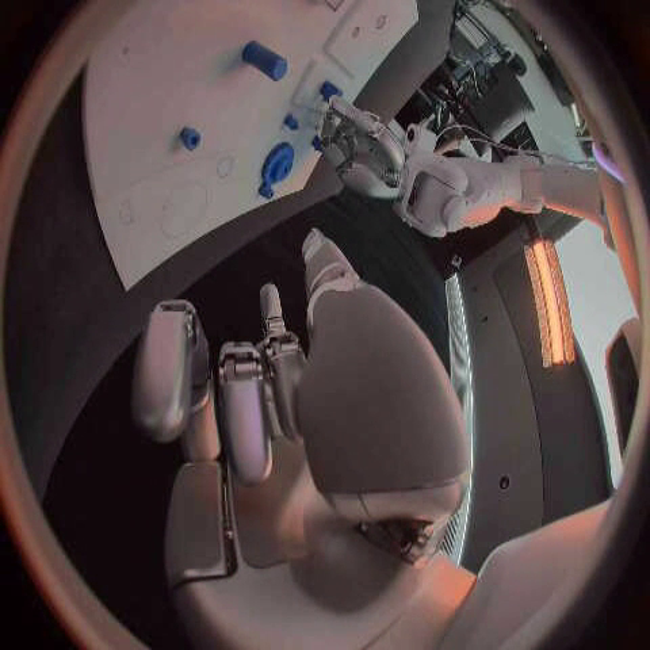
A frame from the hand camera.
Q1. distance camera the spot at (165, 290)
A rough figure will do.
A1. 22 cm.

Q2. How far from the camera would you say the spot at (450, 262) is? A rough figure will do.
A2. 234 cm.

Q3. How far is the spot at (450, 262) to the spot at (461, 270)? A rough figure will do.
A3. 22 cm.

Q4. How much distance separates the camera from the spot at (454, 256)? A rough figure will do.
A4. 228 cm.

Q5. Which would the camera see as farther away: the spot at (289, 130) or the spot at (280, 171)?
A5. The spot at (280, 171).

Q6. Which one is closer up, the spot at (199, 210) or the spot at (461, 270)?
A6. The spot at (199, 210).

